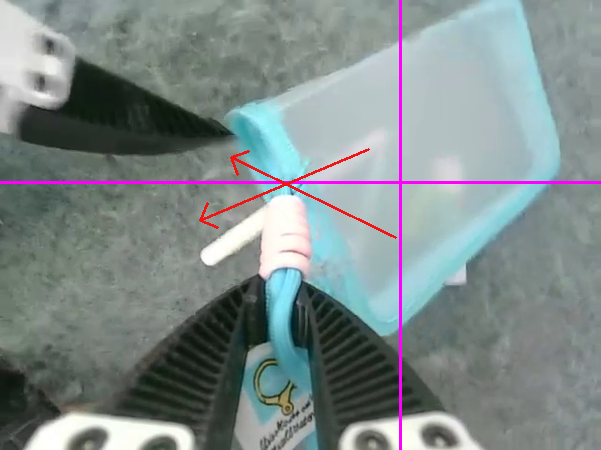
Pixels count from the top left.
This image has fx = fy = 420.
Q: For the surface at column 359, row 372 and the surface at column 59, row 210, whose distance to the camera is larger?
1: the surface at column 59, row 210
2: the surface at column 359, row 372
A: 1
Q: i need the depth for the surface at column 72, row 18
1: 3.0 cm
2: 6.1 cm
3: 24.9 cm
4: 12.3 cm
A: 3
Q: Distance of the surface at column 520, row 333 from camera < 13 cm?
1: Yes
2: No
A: 2
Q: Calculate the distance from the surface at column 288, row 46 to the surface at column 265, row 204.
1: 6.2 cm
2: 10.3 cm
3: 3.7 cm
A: 2
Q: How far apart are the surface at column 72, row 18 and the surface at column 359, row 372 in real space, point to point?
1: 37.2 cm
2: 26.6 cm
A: 2
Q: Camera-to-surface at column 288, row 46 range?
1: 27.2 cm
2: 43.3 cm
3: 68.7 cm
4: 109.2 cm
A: 1
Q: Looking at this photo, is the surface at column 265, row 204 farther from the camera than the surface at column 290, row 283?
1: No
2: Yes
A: 2
